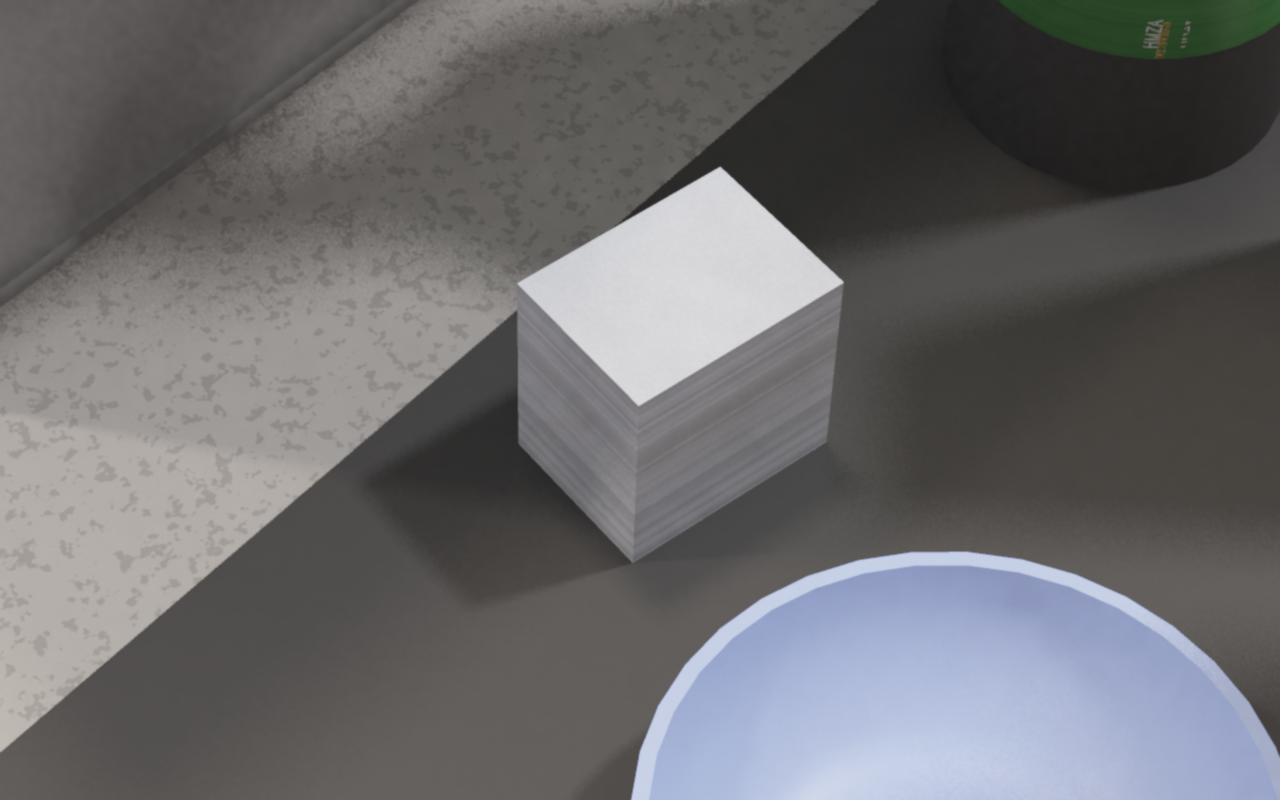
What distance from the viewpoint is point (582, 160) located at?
2.371 ft

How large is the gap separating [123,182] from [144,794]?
5.41 inches

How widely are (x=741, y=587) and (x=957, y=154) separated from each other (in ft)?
0.411

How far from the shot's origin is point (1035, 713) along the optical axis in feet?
2.051

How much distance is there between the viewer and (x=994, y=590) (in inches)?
24.48

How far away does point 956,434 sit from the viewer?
2.226 ft

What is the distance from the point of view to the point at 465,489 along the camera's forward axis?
0.667m

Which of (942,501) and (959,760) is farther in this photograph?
(942,501)

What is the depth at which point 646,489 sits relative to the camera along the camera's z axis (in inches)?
25.23

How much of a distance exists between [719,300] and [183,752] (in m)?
0.131

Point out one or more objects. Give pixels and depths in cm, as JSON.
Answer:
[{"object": "block", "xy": [676, 362], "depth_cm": 62.5}]

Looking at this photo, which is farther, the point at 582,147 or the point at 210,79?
the point at 582,147

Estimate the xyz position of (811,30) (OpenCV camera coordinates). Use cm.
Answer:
(3.8, -8.2, 74.9)

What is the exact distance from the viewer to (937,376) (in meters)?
0.688

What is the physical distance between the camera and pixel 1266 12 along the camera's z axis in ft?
2.264

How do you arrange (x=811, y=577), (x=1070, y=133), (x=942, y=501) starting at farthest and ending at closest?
(x=1070, y=133), (x=942, y=501), (x=811, y=577)

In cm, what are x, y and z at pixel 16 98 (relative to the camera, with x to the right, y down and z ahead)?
(-10.9, -5.3, 58.7)

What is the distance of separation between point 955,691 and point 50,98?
0.651 ft
